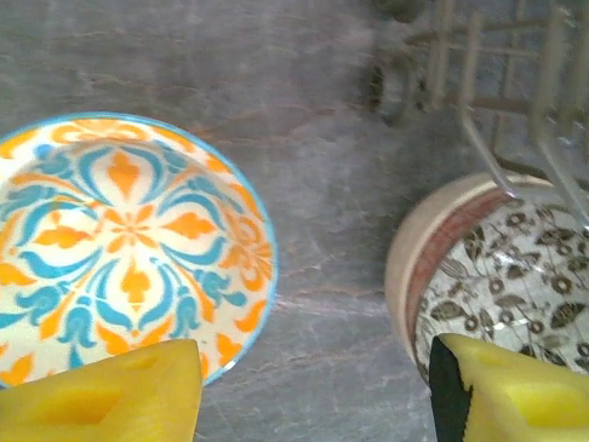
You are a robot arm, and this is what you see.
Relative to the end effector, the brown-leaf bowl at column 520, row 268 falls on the right.
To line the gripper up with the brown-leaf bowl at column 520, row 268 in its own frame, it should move 11.3 cm right and 8.3 cm down.
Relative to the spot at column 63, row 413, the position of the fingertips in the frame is higher.
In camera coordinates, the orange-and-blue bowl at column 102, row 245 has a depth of 21.7 cm.
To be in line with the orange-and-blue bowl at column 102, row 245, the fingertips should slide 9.7 cm left.
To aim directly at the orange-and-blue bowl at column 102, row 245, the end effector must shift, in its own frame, down.
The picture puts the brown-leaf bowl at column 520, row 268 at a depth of 26.0 cm.
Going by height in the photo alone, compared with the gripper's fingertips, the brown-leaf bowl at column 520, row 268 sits higher.
